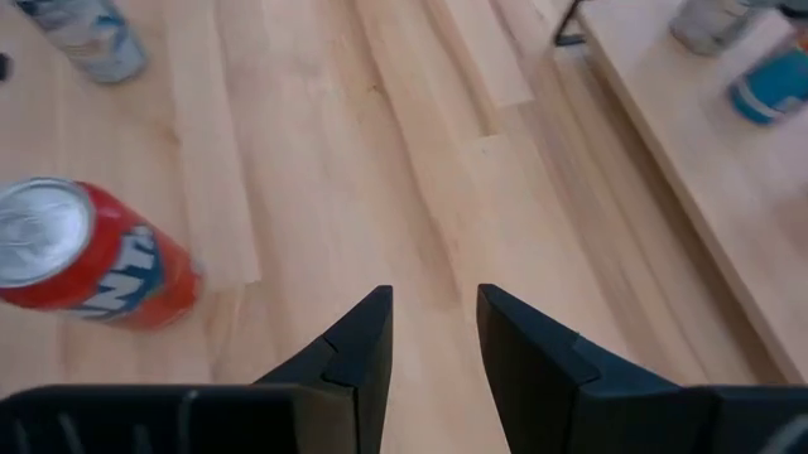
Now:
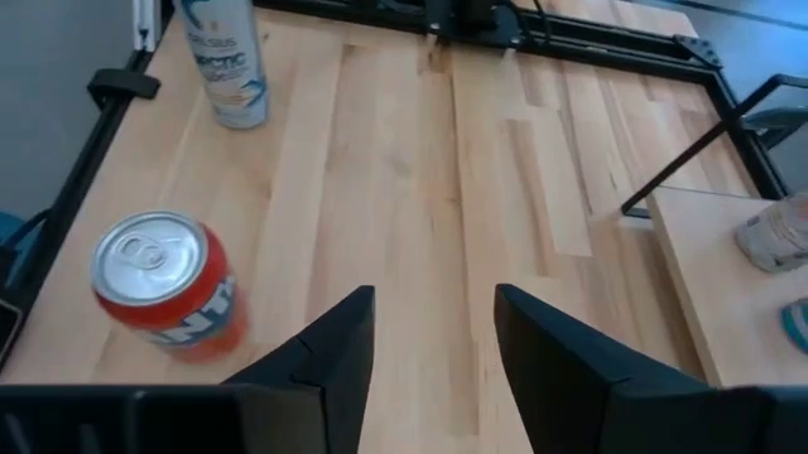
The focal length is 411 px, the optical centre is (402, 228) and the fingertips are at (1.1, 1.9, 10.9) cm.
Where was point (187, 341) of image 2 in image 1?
[124, 307]
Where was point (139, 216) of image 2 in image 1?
[6, 191]
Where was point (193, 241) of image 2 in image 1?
[76, 201]
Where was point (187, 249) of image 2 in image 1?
[72, 211]
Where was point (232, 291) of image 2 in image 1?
[154, 242]
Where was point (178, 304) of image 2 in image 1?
[81, 270]
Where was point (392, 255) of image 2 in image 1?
[328, 167]
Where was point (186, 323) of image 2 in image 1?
[106, 287]
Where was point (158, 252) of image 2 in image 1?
[34, 224]
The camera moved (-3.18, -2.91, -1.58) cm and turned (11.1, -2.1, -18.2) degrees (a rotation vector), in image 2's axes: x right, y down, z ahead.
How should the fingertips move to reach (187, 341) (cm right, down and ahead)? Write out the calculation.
In image 1: (124, 307)
Lens distortion: small
Without the rotation = (124, 307) rotated by (-11.1, 2.1, 18.2) degrees = (113, 297)
Shift in x = 113 − 187 = -74 px
Pixels from centre = 113 − 402 = -289 px
Depth = (focal length × move right − pixels from centre × move ahead) ÷ shift = (411 × (-3.18) − (-289) × (-1.58)) ÷ (-74) = (-1306.98 − 456.62) ÷ (-74) = -1763.6 ÷ (-74) = 23.8 cm
Right of the camera = (x − centre x) × depth ÷ focal length = (187 − 402) × 23.8 ÷ 411 = -12.5 cm
Down from the camera = (y − centre y) × depth ÷ focal length = (341 − 228) × 23.8 ÷ 411 = 6.5 cm
From the fingertips = (right, down, depth) − fingertips = (-12.5, 6.5, 23.8) − (1.1, 1.9, 10.9) = (-13.6, 4.6, 12.9) cm
Between the fingers? no
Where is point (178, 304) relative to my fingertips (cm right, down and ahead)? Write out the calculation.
In image 1: (81, 270)
Lens distortion: small
Without the rotation = (81, 270) rotated by (-11.1, 2.1, 18.2) degrees = (91, 249)
Shift in x = 91 − 178 = -87 px
Pixels from centre = 91 − 402 = -311 px
Depth = (focal length × move right − pixels from centre × move ahead) ÷ shift = (411 × (-3.18) − (-311) × (-1.58)) ÷ (-87) = (-1306.98 − 491.38) ÷ (-87) = -1798.36 ÷ (-87) = 20.7 cm
Right of the camera = (x − centre x) × depth ÷ focal length = (178 − 402) × 20.7 ÷ 411 = -11.3 cm
Down from the camera = (y − centre y) × depth ÷ focal length = (304 − 228) × 20.7 ÷ 411 = 3.8 cm
From the fingertips = (right, down, depth) − fingertips = (-11.3, 3.8, 20.7) − (1.1, 1.9, 10.9) = (-12.4, 1.9, 9.8) cm
Between the fingers? no
